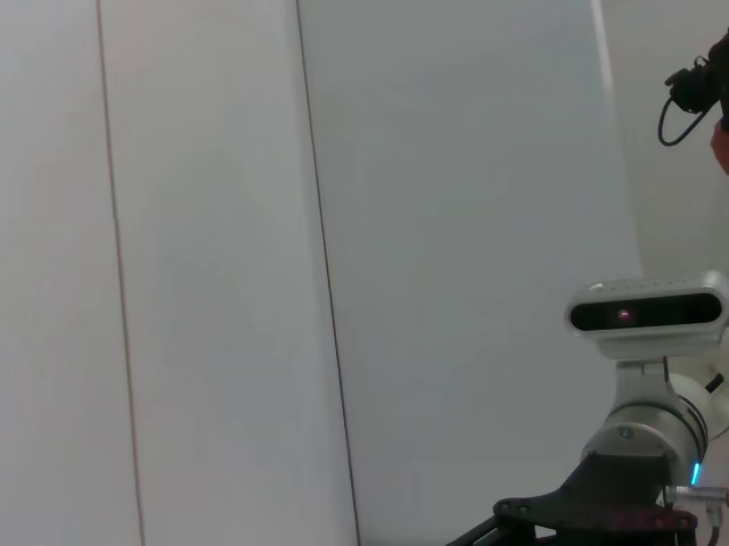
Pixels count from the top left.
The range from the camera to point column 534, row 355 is 0.810 m.
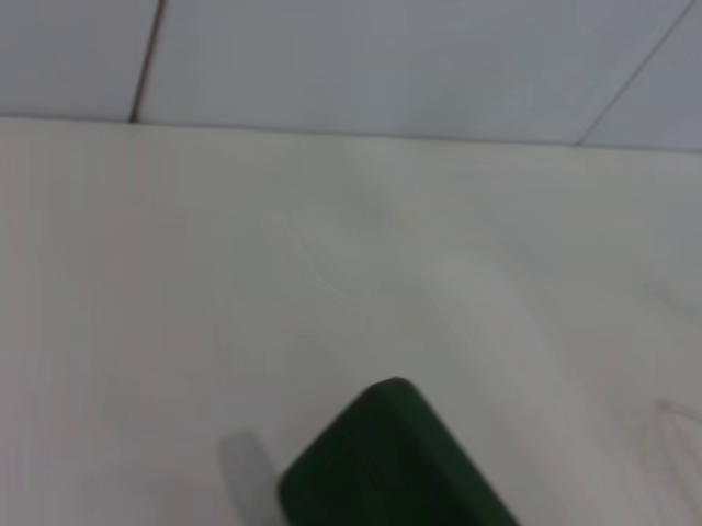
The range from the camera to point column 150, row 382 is 0.267 m.
